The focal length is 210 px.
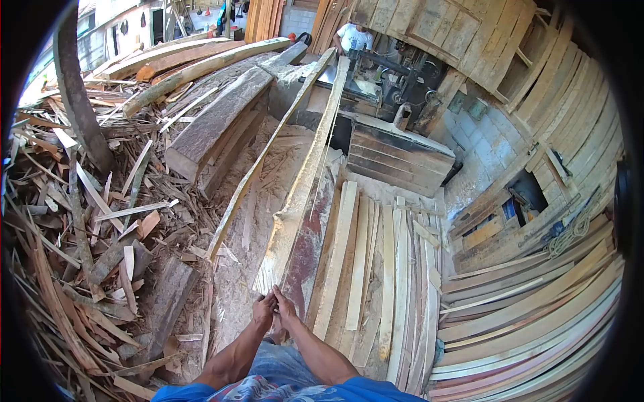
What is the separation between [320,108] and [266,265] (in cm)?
188.7

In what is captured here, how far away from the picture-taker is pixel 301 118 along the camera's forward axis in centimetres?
211.2

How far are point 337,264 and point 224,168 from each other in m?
1.220

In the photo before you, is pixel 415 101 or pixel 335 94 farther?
pixel 415 101

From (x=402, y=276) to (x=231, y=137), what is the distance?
1.931 m

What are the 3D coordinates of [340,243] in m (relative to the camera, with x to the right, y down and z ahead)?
(0.194, 0.304, 1.686)

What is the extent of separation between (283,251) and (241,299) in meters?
0.822

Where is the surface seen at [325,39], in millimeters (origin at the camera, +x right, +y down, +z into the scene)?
(253, -4845, 4494)

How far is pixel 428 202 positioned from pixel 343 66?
1.902 metres

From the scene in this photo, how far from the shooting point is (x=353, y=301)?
1.498 meters

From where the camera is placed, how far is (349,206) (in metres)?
1.867

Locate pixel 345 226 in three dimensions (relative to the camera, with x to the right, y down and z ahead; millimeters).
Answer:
(246, 168, 1782)

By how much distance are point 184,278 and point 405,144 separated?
2.164 meters

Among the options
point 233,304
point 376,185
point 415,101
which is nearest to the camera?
point 233,304

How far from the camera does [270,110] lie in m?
2.056

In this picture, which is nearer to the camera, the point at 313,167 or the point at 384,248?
the point at 313,167

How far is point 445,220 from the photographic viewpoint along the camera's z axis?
2.096 metres

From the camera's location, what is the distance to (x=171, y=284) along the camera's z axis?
100.9 centimetres

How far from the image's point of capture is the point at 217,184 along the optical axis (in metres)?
1.536

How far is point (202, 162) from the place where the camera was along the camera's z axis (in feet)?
3.507

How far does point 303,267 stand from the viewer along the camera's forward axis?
1.464 metres

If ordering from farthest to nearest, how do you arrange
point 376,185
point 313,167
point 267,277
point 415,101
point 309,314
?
1. point 376,185
2. point 415,101
3. point 309,314
4. point 313,167
5. point 267,277
